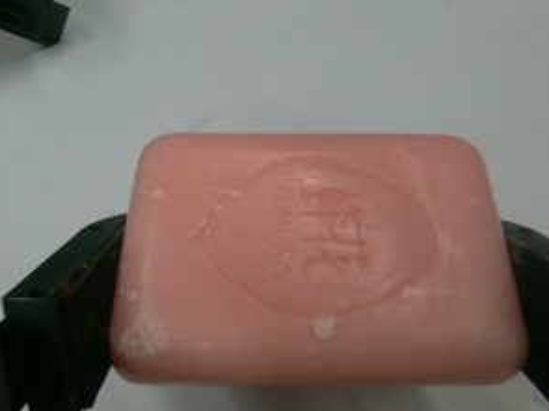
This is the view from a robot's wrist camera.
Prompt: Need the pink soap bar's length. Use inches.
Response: 2.9

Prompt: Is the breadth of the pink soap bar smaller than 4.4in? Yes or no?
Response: yes

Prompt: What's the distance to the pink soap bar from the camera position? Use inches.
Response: 2.9

